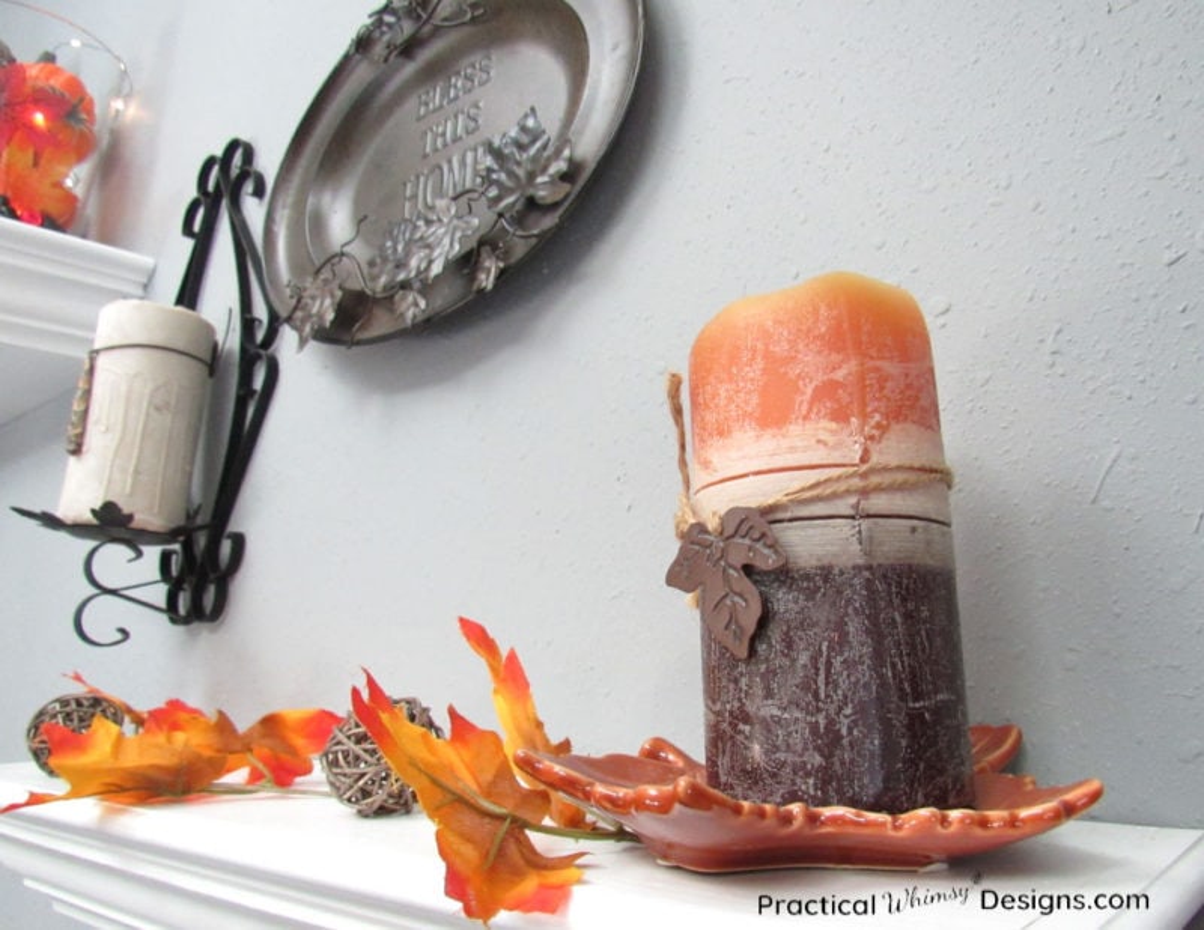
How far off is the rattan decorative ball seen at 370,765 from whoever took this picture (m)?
0.511 meters

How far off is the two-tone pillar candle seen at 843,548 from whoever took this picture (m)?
0.392 meters

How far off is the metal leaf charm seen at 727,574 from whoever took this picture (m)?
0.406 meters

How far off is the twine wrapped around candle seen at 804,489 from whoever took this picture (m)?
0.396 meters

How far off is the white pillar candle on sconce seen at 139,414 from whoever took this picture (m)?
0.778 meters

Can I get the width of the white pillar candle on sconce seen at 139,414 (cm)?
7.4 centimeters

